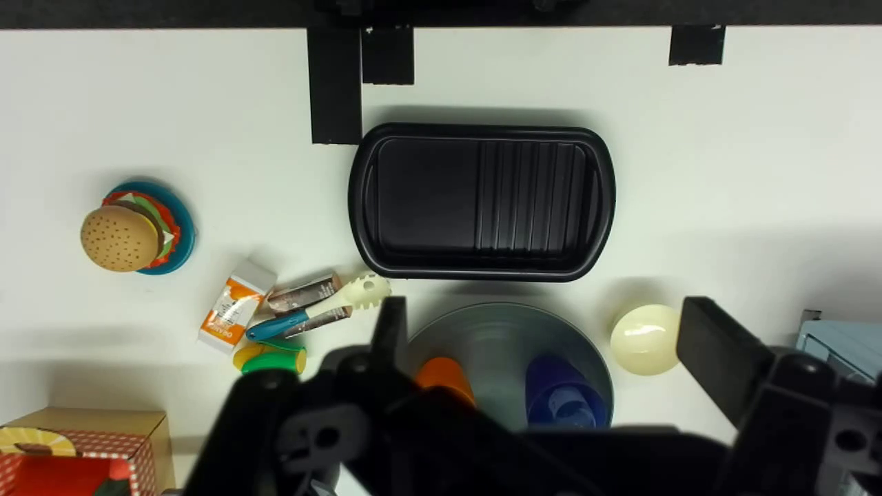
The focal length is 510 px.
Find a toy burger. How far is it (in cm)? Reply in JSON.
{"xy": [136, 233], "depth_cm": 46.4}
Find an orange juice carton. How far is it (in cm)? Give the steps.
Position in the image: (249, 283)
Endpoints: (212, 345), (259, 267)
Span in the image = √((259 − 212)² + (345 − 267)²) = 91 px
Actual span ≈ 9.1 cm
Distance = focal length × actual span / span in the image = 510 × 9.1 / 91 = 51.0 cm
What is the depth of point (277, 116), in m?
0.493
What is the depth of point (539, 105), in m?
0.489
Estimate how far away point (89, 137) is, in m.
0.500
